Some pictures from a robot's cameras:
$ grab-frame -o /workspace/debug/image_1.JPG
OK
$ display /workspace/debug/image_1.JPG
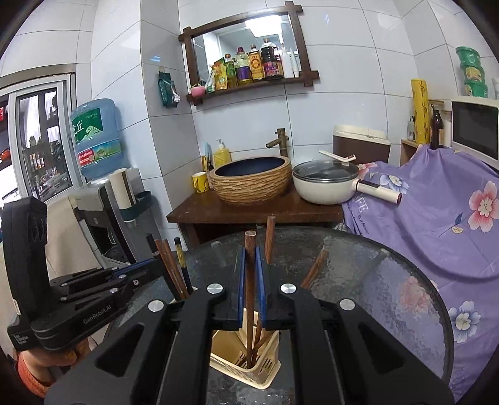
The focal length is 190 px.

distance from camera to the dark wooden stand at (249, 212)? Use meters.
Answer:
0.781 m
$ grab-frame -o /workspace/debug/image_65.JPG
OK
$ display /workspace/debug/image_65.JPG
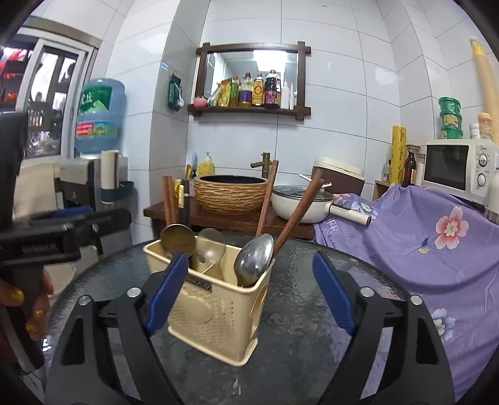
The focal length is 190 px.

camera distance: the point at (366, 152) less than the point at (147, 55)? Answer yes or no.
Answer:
No
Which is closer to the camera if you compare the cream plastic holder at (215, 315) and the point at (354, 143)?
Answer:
The cream plastic holder at (215, 315)
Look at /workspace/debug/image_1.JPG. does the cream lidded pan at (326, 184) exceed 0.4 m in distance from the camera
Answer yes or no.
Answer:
Yes
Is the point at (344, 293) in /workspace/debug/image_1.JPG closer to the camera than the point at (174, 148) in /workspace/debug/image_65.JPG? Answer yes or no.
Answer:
Yes
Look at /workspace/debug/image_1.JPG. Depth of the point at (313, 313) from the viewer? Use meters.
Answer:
0.062 m
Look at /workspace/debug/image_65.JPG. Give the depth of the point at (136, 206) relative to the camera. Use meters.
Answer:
0.922 m
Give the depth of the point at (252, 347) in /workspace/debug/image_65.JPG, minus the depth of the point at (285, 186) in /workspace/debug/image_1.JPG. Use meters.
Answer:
-0.615 m
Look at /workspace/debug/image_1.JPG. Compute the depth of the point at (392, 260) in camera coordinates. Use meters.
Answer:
0.383 m
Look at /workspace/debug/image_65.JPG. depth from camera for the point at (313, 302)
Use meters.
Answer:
0.333 m
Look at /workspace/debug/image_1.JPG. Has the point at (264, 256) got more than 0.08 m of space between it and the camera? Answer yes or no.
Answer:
Yes
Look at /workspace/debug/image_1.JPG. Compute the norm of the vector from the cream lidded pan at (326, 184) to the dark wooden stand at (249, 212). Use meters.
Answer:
0.322 m
